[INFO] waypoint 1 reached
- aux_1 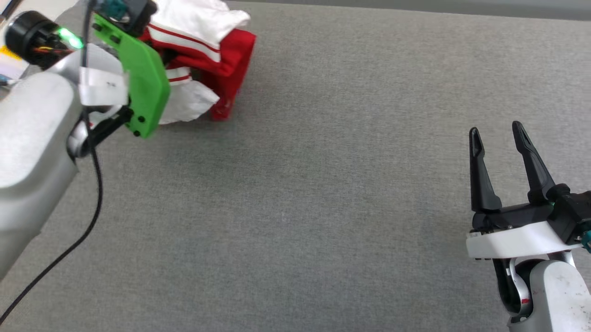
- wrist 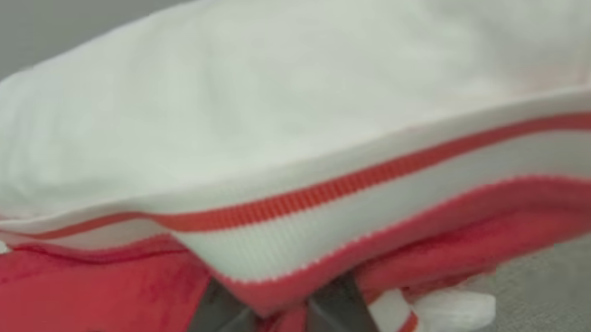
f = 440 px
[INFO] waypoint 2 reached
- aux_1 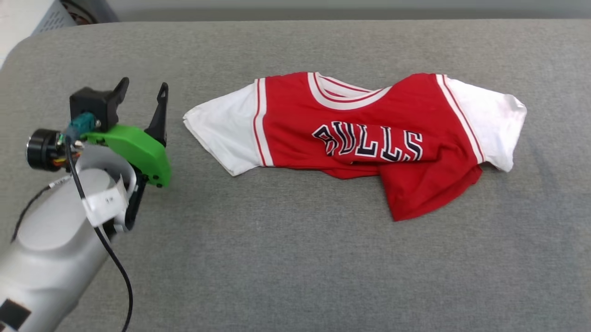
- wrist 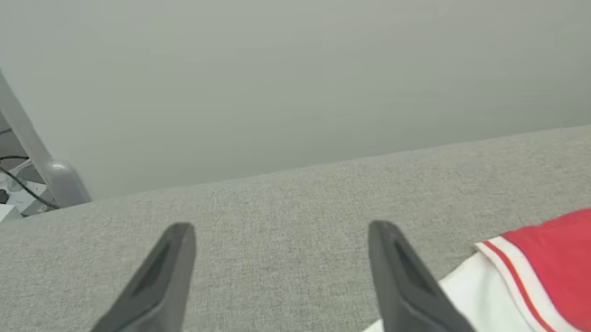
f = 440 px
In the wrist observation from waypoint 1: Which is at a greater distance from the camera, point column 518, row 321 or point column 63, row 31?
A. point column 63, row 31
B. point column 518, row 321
A
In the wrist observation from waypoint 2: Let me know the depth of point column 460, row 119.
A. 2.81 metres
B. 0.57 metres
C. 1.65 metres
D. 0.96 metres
B
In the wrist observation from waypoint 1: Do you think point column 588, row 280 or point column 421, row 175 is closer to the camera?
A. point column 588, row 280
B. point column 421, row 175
B
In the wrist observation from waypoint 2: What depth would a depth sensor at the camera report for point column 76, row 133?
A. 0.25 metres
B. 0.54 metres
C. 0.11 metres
B
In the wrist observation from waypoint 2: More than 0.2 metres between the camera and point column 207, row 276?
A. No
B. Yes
B
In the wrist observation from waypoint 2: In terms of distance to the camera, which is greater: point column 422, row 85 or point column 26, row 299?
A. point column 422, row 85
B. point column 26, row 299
A
